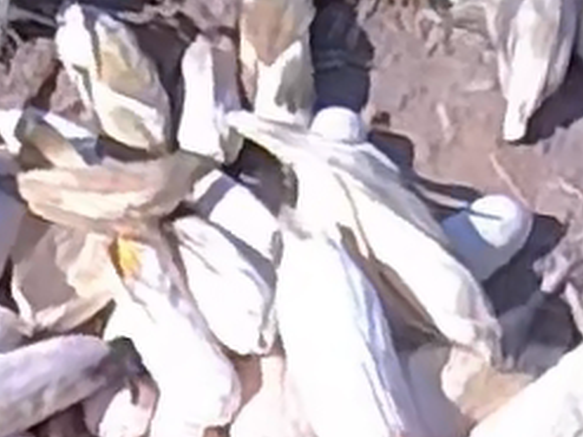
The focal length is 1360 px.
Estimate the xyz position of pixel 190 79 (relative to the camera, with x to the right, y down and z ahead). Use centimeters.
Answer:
(-9.2, -12.6, 122.5)

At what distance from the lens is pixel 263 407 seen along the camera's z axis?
972 millimetres

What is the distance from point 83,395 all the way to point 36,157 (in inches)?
9.79

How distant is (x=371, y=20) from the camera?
1401mm

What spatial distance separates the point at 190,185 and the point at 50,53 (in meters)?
0.276

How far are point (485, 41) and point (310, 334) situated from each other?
1.727ft

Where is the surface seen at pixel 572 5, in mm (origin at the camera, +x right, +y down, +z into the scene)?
(271, -208, 1360)

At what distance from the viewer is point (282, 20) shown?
128.0 centimetres

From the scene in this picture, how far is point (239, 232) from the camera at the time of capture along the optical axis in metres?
1.112

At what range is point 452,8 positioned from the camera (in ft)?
4.668

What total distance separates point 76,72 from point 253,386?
38.6 centimetres

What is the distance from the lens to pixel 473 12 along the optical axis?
1422 millimetres

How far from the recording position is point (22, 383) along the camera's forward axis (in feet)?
3.026

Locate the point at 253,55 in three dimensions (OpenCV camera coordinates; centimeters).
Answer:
(-3.6, -15.1, 126.1)

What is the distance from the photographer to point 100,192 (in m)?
1.064

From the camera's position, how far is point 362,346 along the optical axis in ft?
3.125
